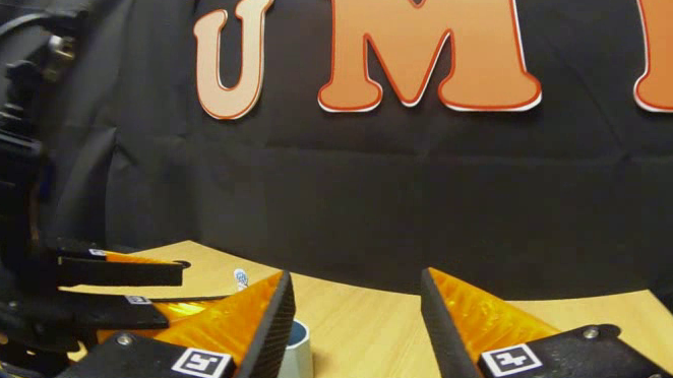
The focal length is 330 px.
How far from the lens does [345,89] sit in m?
0.506

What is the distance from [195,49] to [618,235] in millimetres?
988

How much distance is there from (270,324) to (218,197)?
68.8 cm

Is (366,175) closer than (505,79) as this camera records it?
No

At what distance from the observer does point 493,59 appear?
0.371m

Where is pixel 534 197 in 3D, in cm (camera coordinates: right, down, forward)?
(28.0, 2.5, 40.7)

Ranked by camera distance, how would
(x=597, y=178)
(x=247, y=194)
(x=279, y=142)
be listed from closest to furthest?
(x=597, y=178) < (x=279, y=142) < (x=247, y=194)

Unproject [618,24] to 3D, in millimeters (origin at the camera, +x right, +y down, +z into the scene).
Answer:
(388, -230, 260)

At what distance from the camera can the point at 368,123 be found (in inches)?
19.89

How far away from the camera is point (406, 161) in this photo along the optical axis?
0.491 meters

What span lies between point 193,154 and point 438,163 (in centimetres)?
59.7

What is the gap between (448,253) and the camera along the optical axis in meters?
0.501

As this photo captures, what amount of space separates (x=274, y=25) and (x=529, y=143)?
511mm

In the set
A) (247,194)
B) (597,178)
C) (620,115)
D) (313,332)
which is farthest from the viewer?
(247,194)

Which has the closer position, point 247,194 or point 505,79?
point 505,79

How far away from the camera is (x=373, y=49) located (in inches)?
18.03

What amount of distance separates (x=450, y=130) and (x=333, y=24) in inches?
10.97

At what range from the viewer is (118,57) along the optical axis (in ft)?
2.452

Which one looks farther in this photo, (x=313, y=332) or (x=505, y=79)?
(x=313, y=332)

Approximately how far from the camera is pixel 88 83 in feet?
2.302

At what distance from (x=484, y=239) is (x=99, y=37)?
1.127 meters

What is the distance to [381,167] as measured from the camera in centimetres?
51.6

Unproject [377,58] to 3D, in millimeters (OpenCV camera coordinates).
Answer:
(63, -225, 459)
